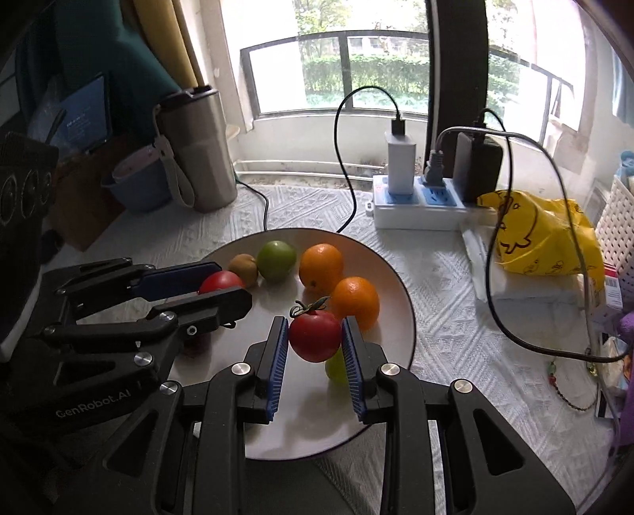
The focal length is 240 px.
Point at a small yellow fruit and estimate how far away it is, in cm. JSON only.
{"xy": [243, 265], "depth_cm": 18.8}
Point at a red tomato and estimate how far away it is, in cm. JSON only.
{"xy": [223, 279], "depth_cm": 13.5}
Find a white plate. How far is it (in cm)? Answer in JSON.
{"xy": [316, 419], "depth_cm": 11.7}
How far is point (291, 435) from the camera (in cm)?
10.6
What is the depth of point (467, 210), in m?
0.20
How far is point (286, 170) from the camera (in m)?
1.88
